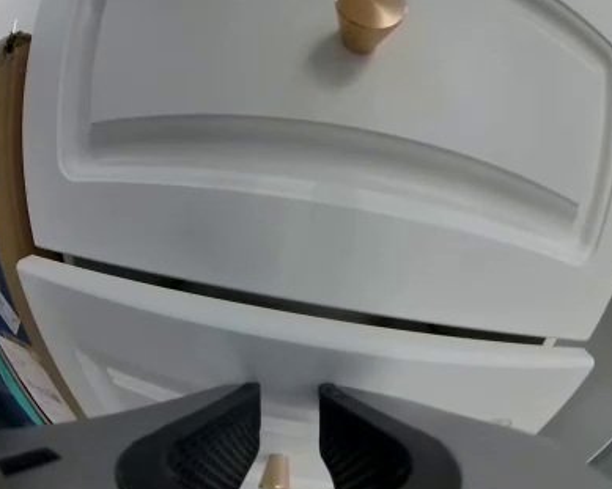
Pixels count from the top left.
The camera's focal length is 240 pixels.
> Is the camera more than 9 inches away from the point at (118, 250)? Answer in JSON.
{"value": false}
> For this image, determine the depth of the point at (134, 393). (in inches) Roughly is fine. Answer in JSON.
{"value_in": 4}
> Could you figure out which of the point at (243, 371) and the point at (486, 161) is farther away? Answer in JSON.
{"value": "point at (243, 371)"}
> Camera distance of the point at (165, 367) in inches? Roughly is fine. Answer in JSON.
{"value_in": 4}
